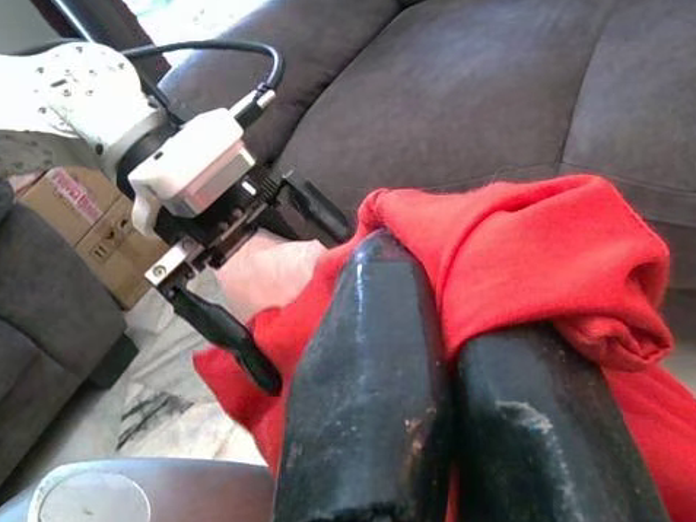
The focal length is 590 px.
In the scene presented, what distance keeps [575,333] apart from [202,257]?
0.27 meters

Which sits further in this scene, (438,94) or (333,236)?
(438,94)

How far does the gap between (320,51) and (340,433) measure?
3.394ft

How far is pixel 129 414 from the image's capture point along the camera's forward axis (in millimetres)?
1374

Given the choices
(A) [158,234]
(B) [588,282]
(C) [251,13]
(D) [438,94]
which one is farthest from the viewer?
(C) [251,13]

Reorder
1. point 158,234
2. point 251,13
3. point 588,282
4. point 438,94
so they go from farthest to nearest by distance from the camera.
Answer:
point 251,13, point 438,94, point 158,234, point 588,282

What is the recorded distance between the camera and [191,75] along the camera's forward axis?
3.231ft

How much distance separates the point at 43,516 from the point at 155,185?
175mm

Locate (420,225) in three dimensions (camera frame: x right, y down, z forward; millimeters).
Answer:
(9, -5, 74)

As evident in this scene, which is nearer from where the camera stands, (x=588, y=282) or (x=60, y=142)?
(x=588, y=282)

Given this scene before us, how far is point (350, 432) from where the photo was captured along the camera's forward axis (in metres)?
0.07

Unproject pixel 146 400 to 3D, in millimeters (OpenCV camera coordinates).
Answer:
(-460, 320, 1384)

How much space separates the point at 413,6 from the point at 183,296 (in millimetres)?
999

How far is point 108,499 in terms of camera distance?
31.0 centimetres

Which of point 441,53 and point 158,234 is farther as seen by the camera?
point 441,53

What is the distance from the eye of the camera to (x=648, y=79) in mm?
659

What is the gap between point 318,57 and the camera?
1.02 meters

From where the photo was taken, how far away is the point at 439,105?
0.81m

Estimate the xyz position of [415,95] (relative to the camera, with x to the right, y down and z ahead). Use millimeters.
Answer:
(98, -241, 857)

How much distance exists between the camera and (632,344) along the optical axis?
0.204ft

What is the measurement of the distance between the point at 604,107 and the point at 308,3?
617mm

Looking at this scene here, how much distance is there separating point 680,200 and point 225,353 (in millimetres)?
512

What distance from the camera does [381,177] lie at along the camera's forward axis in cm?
84.2
